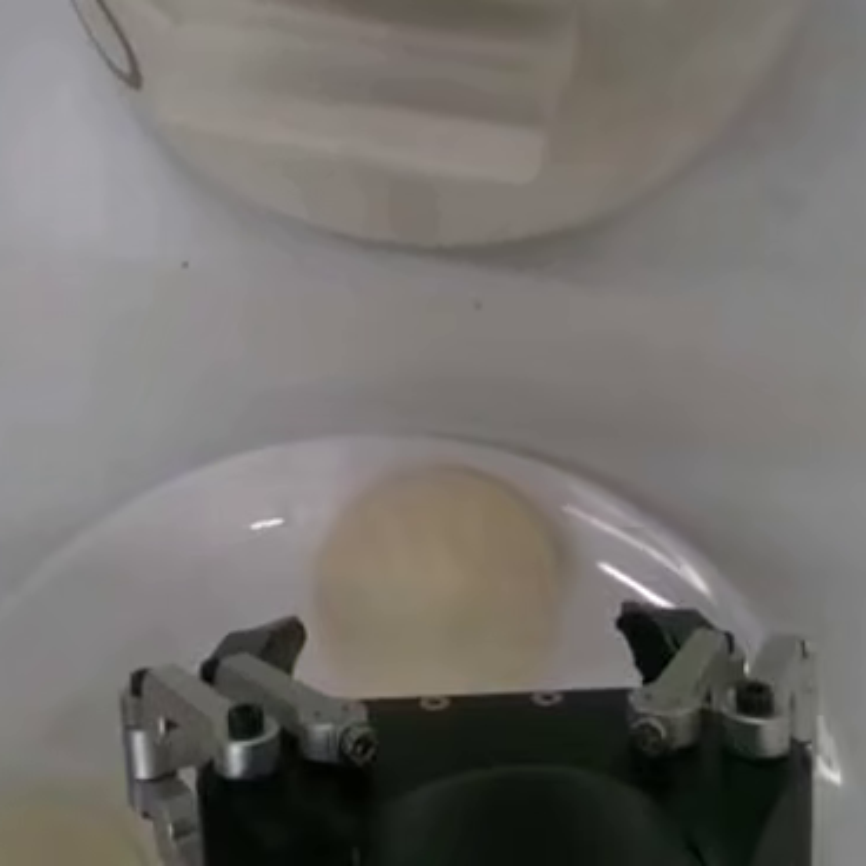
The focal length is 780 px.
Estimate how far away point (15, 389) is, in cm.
27.2
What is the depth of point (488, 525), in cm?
26.0
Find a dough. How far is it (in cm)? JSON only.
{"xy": [441, 563], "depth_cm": 26.0}
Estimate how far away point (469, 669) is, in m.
0.26
